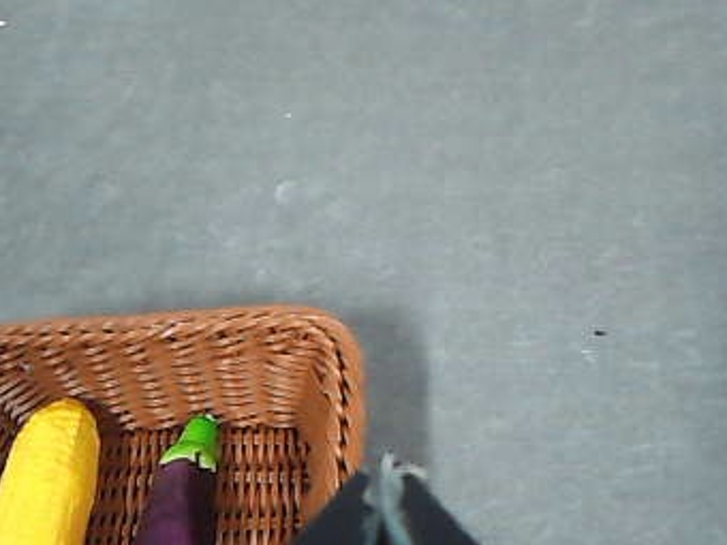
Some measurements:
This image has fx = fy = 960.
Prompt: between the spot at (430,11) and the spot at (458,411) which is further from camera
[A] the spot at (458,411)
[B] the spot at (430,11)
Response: [B]

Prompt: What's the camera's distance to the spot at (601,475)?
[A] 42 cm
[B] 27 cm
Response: [A]

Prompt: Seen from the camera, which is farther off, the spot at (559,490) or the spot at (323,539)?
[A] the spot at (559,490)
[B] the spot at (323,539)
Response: [A]

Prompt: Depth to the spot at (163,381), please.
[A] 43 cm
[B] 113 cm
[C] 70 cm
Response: [A]

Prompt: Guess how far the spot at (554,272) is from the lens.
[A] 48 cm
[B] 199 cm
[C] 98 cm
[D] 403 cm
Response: [A]

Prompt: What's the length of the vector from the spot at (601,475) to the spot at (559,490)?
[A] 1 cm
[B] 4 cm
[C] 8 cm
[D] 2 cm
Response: [D]

